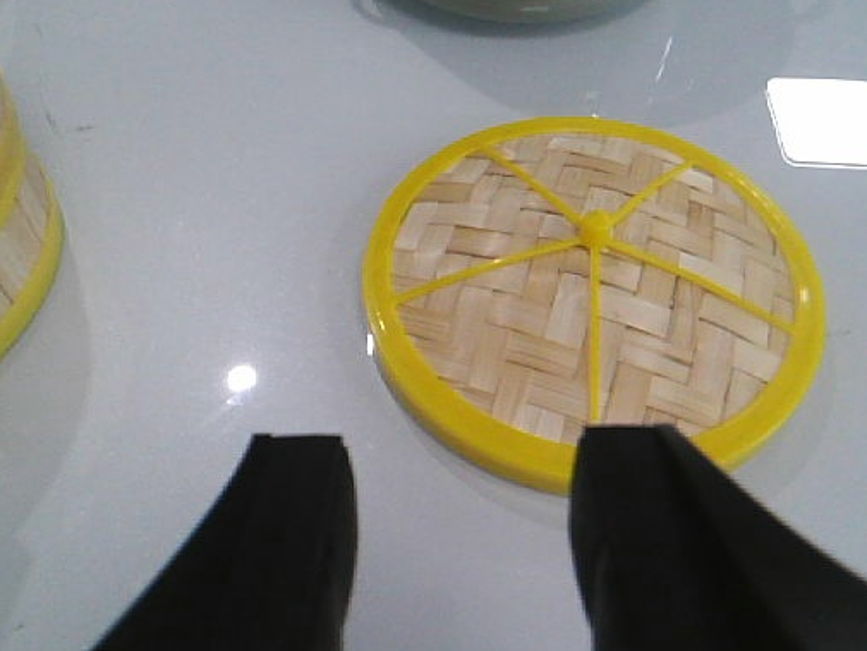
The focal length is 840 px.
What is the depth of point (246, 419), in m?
0.378
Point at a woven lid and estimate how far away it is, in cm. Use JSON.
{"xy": [572, 273], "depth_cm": 38.3}
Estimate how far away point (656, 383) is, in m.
0.359
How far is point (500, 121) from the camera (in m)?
0.503
